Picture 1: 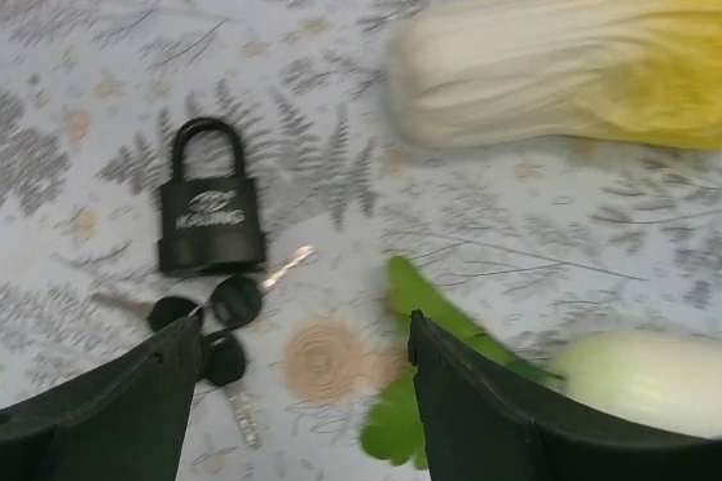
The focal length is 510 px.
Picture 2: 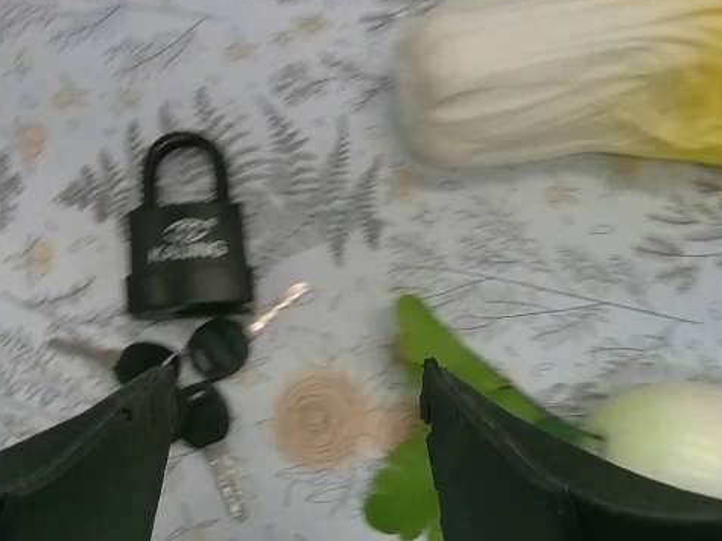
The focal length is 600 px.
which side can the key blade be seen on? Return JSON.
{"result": "left"}
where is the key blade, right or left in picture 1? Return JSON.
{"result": "left"}
